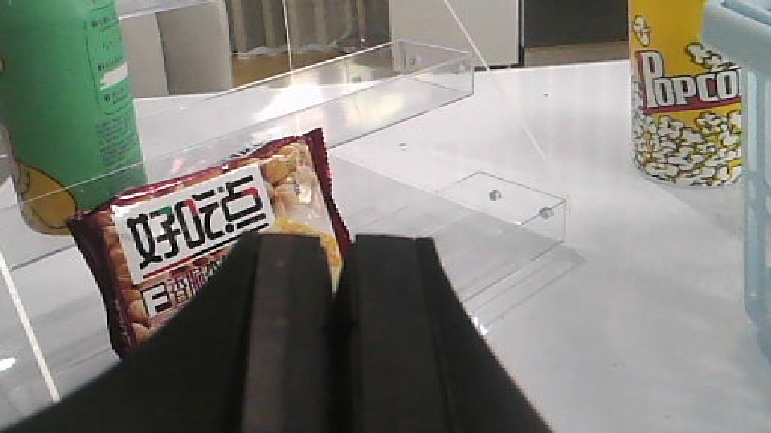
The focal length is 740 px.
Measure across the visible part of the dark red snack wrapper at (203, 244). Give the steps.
Physical size ≈ 12.8 cm
Endpoints: (97, 281), (332, 201)
Apparent size = sqrt((332 - 97)^2 + (281 - 201)^2) = 248 px
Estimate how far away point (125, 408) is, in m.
0.07
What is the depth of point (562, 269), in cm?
49.2
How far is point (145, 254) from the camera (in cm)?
33.9
